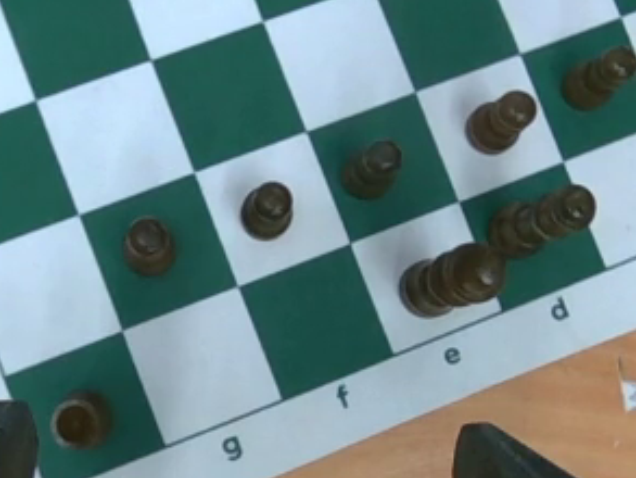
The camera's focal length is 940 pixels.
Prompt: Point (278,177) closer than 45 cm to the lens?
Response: Yes.

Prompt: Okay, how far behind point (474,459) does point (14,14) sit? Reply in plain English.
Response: It's 14.7 cm farther away.

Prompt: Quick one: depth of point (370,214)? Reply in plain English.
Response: Roughly 29.3 cm.

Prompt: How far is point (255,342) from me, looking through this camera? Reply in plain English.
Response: 28.0 cm from the camera.

